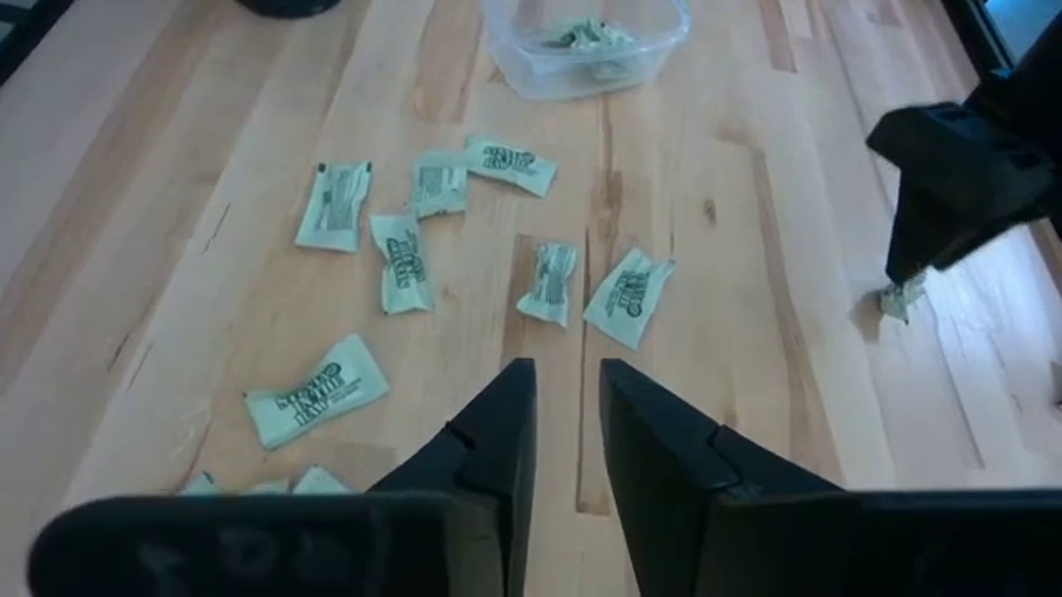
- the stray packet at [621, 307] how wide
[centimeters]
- 3.1 centimeters.
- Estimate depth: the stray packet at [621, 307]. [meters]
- 0.307 meters.
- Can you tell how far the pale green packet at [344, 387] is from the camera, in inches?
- 10.4 inches.
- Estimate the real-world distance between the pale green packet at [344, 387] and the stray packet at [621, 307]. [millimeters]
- 154 millimeters.
